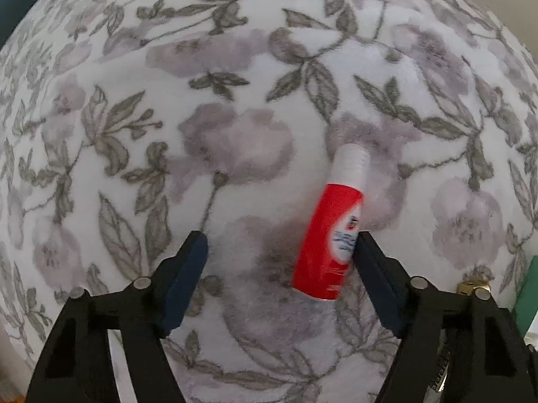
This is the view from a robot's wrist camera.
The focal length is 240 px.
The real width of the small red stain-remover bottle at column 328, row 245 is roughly 2.2 centimeters.
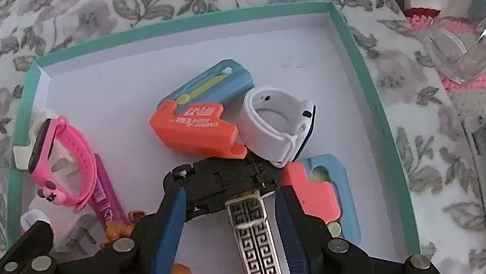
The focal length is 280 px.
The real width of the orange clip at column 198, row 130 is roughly 3.4 centimeters.
